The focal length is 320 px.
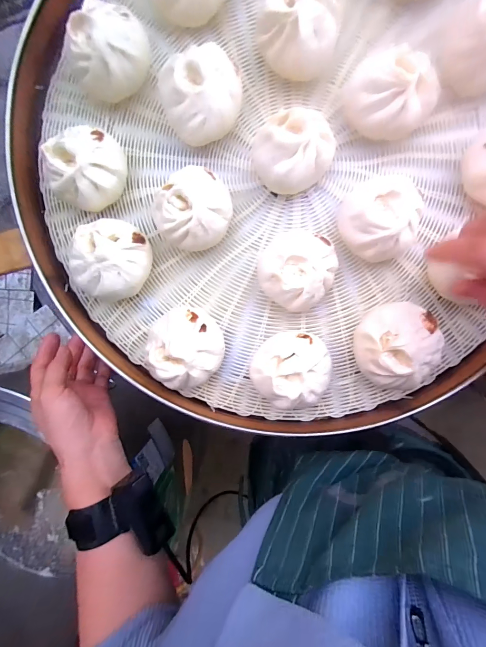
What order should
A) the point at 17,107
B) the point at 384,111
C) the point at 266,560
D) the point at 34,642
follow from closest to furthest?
the point at 266,560, the point at 384,111, the point at 17,107, the point at 34,642

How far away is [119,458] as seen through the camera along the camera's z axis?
325 millimetres

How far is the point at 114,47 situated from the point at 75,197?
12.3cm

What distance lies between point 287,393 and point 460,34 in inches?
12.43

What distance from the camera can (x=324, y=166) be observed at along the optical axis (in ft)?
0.888

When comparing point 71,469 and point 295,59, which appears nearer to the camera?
point 295,59

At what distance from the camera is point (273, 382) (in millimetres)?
267

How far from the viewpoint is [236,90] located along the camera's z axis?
0.268 metres

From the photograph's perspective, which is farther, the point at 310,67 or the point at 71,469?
the point at 71,469

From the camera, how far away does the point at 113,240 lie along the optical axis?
0.271 meters

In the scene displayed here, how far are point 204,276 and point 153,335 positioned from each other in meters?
0.075

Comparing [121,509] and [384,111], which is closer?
[384,111]

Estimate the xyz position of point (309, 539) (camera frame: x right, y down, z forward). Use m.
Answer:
(0.041, 0.134, 0.199)

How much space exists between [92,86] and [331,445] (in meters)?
0.444

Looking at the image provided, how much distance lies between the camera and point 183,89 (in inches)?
9.87

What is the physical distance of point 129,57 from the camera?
26.9 centimetres

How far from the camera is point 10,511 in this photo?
790 mm

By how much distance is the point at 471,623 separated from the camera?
14.7cm

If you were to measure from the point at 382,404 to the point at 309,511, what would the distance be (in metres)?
0.135

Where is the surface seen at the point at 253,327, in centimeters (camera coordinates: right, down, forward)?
(1.0, 0.4, 31.1)

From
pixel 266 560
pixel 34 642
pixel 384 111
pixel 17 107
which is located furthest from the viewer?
pixel 34 642

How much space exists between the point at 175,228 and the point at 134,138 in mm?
114

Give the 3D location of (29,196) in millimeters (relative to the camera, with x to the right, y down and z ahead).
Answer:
(-197, -117, 296)
